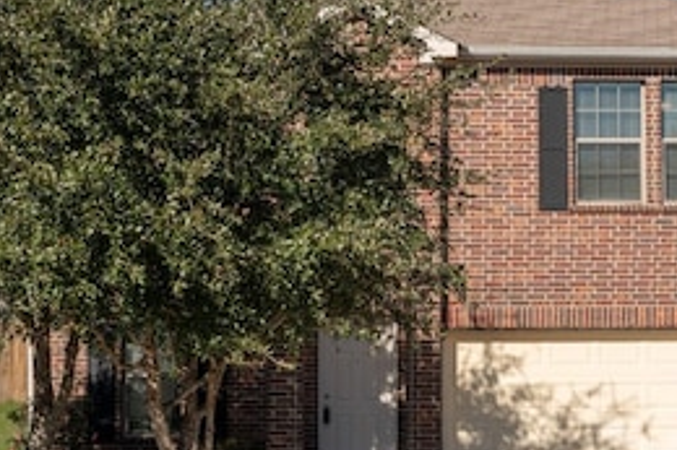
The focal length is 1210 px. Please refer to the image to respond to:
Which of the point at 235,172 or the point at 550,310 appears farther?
the point at 550,310

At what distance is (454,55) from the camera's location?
13.0 metres

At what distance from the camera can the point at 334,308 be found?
8205 mm

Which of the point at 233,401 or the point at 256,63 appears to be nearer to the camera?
the point at 256,63

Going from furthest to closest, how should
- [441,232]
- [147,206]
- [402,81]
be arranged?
[441,232] → [402,81] → [147,206]

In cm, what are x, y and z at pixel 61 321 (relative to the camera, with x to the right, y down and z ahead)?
(-184, 65, 839)

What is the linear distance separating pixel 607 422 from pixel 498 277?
2.15 metres

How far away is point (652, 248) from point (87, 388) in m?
6.88

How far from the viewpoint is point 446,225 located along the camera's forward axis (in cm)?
1354

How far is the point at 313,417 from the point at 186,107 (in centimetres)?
722

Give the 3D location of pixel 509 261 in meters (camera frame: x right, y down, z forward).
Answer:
(1.95, 0.42, 13.75)

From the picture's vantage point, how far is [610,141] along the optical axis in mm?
13808

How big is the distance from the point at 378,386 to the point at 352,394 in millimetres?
320

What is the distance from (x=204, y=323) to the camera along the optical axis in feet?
24.8

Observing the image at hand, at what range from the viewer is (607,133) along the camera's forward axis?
13.8 m

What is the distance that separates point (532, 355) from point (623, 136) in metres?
2.75

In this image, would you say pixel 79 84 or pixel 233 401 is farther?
pixel 233 401

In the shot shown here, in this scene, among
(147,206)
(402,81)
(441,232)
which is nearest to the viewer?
(147,206)

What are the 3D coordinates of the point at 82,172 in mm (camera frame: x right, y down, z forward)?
(-1391, -285, 6854)

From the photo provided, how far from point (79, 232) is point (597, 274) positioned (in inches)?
317

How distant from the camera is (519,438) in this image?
13.9 meters

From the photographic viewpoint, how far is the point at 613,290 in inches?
537

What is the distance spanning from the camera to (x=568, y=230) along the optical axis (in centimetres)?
1374
